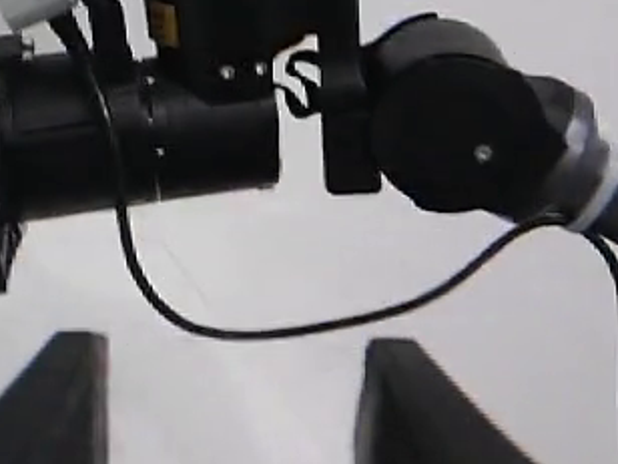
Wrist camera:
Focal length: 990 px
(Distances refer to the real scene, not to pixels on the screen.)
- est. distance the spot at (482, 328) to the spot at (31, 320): 35 centimeters.
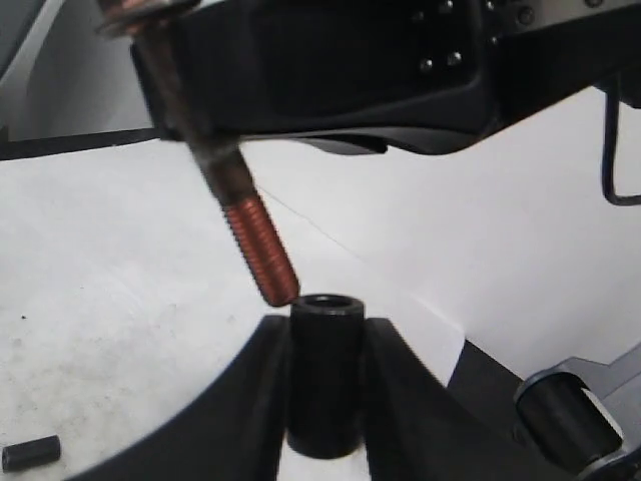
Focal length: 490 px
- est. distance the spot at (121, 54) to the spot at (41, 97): 25 centimeters.
